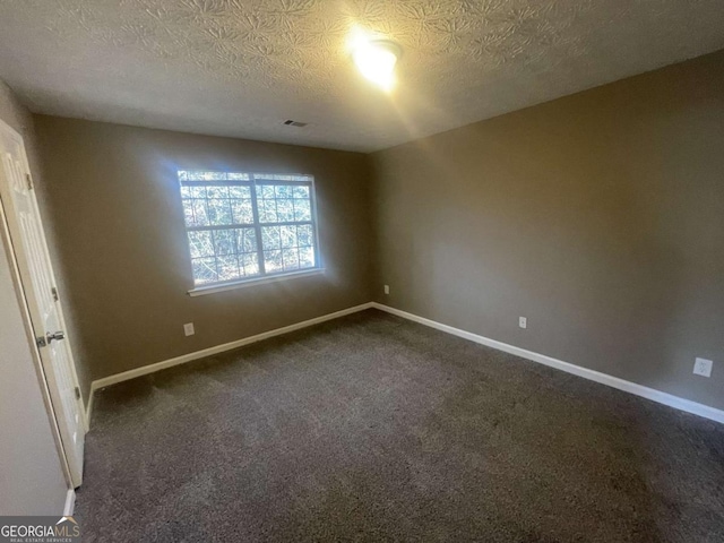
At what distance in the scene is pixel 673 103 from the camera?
196cm

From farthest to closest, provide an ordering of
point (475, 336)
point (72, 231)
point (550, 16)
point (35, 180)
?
point (475, 336)
point (72, 231)
point (35, 180)
point (550, 16)

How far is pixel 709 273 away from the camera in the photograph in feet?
6.40

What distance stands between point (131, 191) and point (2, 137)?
1202mm

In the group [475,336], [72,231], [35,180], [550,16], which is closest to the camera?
[550,16]

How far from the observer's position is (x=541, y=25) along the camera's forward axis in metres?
1.47

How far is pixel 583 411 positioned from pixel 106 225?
160 inches

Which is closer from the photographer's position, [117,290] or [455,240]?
[117,290]

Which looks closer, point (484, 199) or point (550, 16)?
point (550, 16)

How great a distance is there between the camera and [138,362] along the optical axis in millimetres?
2939

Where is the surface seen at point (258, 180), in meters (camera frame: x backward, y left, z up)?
(-3.53, 1.19, 1.04)

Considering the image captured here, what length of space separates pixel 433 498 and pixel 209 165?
10.9ft

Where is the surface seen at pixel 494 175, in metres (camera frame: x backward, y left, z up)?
(-2.97, -1.28, 0.92)

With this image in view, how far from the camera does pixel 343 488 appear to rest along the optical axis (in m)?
1.63

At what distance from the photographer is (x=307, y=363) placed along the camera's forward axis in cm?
303

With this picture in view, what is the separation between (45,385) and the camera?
152 centimetres

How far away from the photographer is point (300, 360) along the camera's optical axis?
3107mm

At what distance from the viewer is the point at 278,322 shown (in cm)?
381

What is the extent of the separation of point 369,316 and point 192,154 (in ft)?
9.30

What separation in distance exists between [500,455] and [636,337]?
1457mm

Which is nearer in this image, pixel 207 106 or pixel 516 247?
pixel 207 106

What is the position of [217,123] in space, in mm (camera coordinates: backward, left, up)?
(-2756, 1289, 1319)

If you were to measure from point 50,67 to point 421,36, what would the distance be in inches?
77.7
